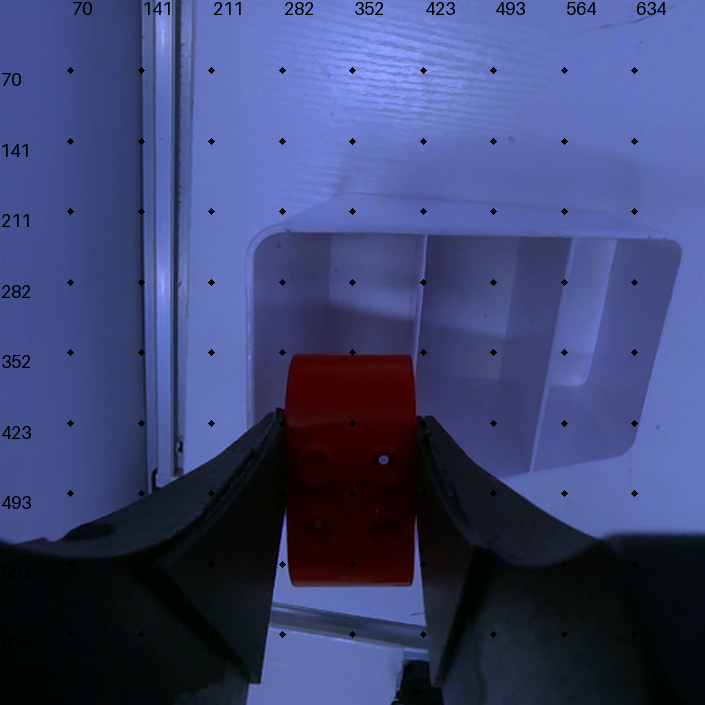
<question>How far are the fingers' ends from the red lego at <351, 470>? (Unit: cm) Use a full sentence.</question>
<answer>Measured from the fingertips, the red lego at <351, 470> is 1.3 cm away.</answer>
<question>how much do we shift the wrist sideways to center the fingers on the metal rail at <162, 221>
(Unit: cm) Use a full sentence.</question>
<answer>The left-right offset of the metal rail at <162, 221> with respect to the end effector is 10.9 cm left.</answer>
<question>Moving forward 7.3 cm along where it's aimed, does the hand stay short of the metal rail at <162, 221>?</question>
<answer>yep</answer>
